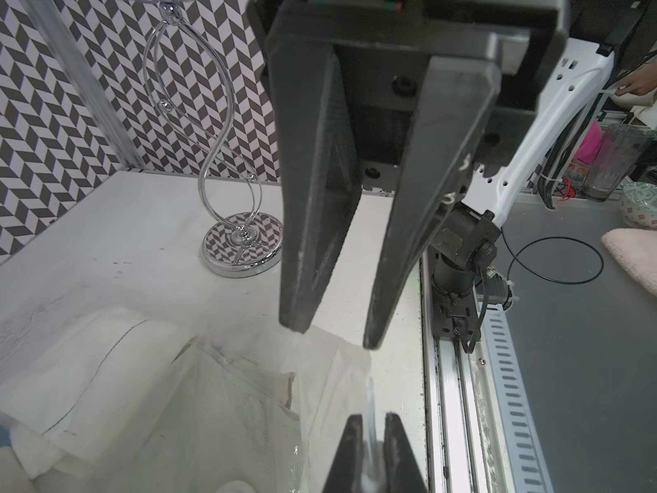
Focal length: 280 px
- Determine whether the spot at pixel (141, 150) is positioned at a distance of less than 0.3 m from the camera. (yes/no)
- No.
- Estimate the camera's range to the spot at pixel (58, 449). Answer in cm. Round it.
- Approximately 30 cm.
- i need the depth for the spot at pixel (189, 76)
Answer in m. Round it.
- The camera is 0.60 m from the spot at pixel (189, 76).
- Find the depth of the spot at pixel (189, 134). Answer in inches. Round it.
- That's 27 in.
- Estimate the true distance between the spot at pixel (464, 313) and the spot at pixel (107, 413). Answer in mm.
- They're about 451 mm apart.
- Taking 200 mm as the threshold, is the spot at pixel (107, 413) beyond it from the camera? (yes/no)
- Yes.
